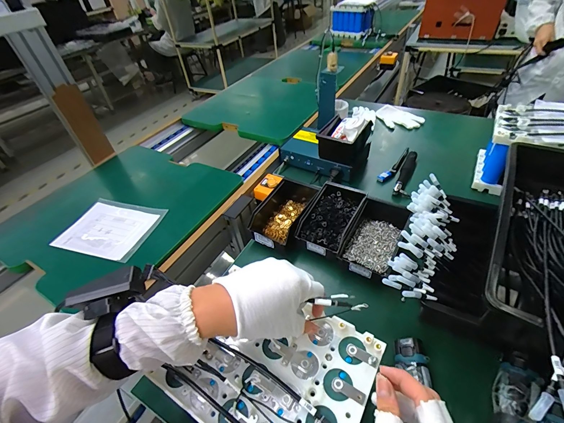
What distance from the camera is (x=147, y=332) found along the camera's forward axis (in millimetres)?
258

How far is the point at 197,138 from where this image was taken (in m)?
1.104

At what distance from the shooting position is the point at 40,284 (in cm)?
57.4

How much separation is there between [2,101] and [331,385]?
9.433 feet

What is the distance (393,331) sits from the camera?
0.529 metres

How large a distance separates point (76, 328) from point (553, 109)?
3.324 feet

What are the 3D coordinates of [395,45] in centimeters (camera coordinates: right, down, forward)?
(70.4, -102.5, 173.0)

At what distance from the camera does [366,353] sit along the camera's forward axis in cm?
33.7

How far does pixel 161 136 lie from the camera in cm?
103.7

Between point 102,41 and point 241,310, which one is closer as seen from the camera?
point 241,310

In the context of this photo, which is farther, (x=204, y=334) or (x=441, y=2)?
(x=441, y=2)

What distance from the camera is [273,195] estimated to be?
67.5 cm

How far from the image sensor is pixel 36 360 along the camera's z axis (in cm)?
25.9

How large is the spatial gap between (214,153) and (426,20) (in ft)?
5.046

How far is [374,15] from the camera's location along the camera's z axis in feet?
5.404

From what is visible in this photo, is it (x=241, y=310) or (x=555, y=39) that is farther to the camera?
(x=555, y=39)

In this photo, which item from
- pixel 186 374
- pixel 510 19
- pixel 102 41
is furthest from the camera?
pixel 102 41

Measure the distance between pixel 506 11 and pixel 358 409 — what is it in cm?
208.0

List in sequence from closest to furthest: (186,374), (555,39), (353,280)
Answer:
(186,374)
(353,280)
(555,39)

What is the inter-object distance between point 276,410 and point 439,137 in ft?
3.035

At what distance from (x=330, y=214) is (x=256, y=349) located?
1.172 ft

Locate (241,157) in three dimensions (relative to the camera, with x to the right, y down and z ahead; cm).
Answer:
(-21.9, -28.9, 150.3)

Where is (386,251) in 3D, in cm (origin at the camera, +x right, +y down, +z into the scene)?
(21.0, 8.1, 56.4)
